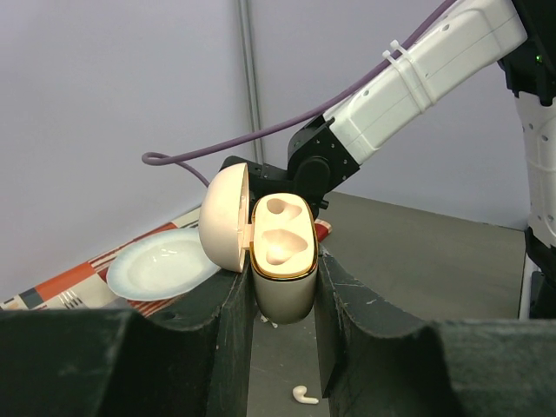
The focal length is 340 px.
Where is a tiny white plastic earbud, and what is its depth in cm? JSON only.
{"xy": [300, 390], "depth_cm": 40.7}
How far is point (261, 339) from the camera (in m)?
0.49
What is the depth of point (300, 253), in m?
0.11
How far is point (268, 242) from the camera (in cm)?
11.6
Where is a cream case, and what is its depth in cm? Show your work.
Pixel: (279, 238)
Endpoints: (211, 182), (314, 289)
Size in pixels = sqrt((314 - 211)^2 + (289 - 182)^2) = 149 px
Physical size ≈ 4.9 cm
Depth = focal length * physical size / size in pixels = 340 * 4.9 / 149 = 11.2 cm
